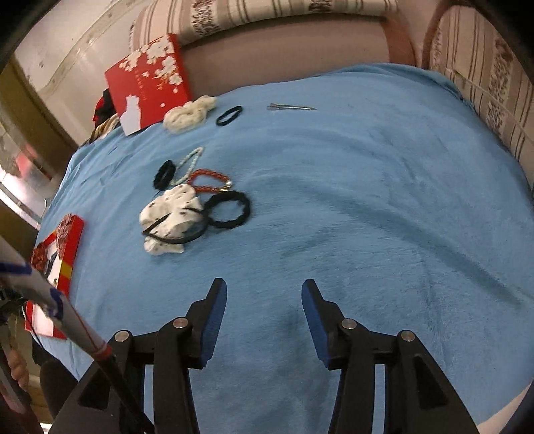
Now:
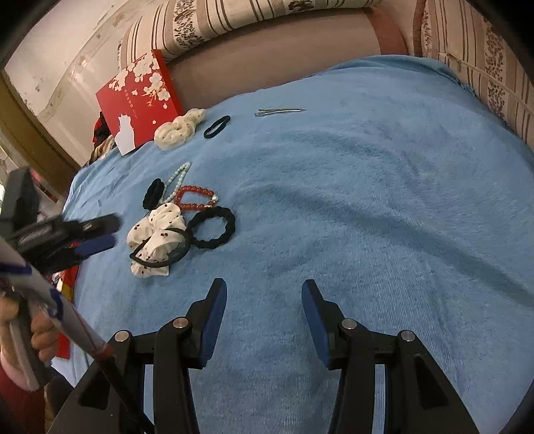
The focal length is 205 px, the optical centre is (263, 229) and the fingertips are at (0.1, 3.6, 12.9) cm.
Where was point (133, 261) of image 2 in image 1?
[147, 238]
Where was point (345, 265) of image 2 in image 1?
[349, 250]
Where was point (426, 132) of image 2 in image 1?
[425, 142]
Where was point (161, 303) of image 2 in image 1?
[174, 280]
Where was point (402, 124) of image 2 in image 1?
[403, 132]
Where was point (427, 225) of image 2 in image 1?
[420, 222]
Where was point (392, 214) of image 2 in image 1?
[391, 210]
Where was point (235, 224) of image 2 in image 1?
[250, 208]
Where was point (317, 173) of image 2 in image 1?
[326, 168]
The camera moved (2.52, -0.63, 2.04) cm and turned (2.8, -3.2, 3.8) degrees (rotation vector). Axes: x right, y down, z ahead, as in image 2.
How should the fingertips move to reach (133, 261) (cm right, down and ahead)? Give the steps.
In image 1: (147, 238)
Lens distortion: too large to triangulate
Depth by eye: about 19.2 cm
Right of the camera: about -14.4 cm
Down from the camera: about 3.6 cm
Offset = (right, down, depth) - fingertips = (-14.4, 3.6, 19.2) - (0.1, 3.6, 12.9) = (-14.5, 0.0, 6.3) cm
If I closed now, would that point be between the fingertips? no
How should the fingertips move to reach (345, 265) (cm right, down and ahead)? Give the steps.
In image 1: (349, 250)
Lens distortion: small
With the camera's turn undone = (349, 250) rotated by (-2.8, 3.2, -3.8) degrees = (365, 255)
Parallax in x = 365 - 345 = 20 px
Pixels from centre = 365 - 263 = 102 px
Depth = (focal length * move right - pixels from centre * move ahead) / parallax = (205 * 2.52 - 102 * 2.04) / 20 = (516.6 - 208.08) / 20 = 308.52 / 20 = 15.4 cm
Right of the camera: about 6.6 cm
Down from the camera: about 2.9 cm
Offset = (right, down, depth) - fingertips = (6.6, 2.9, 15.4) - (0.1, 3.6, 12.9) = (6.5, -0.7, 2.5) cm
If I closed now, would that point be between the fingertips? no
